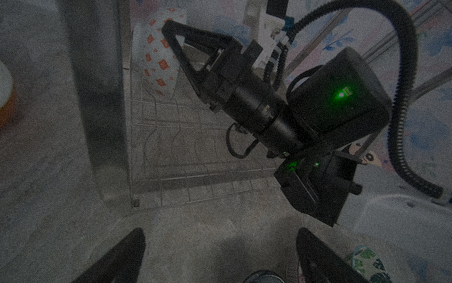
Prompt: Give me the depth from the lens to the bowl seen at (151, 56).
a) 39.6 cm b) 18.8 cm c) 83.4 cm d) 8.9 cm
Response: b) 18.8 cm

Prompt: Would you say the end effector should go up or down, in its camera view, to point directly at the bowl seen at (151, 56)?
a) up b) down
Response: a) up

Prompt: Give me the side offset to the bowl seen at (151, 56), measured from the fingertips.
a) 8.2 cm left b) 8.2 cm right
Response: a) 8.2 cm left

